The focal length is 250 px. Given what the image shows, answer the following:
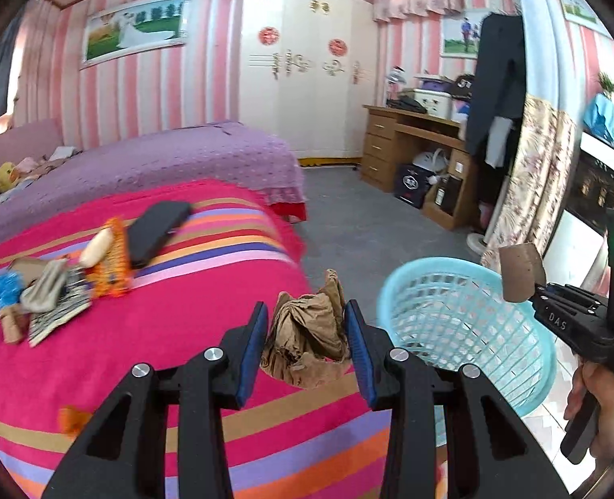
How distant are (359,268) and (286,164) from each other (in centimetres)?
57.1

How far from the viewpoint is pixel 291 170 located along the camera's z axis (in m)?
1.05

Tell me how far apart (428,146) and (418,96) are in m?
0.48

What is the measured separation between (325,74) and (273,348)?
2.74 meters

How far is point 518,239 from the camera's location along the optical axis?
0.84m

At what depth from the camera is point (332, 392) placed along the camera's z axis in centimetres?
15.3

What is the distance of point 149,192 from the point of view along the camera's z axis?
403mm

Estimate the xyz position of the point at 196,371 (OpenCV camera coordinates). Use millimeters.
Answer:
(-34, 38, 65)

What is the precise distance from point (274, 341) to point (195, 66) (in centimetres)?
304.8

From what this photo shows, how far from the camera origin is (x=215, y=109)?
2383 mm

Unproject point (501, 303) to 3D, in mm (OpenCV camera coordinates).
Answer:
(292, 81, 283)

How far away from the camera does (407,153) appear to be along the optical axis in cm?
189.0

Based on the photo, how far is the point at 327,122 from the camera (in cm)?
242.4

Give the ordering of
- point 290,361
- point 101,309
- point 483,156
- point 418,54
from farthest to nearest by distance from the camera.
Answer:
point 418,54, point 483,156, point 101,309, point 290,361

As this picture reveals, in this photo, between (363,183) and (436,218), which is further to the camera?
(363,183)

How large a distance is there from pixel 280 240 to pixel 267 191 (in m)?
0.74

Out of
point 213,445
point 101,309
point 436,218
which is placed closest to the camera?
point 213,445

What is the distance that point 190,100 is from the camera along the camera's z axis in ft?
7.18

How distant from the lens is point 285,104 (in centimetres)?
214.1

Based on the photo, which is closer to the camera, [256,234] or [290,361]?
[290,361]

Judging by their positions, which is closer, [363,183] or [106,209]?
[106,209]

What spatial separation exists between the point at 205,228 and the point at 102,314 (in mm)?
184

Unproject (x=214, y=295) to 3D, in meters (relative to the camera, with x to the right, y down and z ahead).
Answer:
(-0.089, 0.044, 0.225)
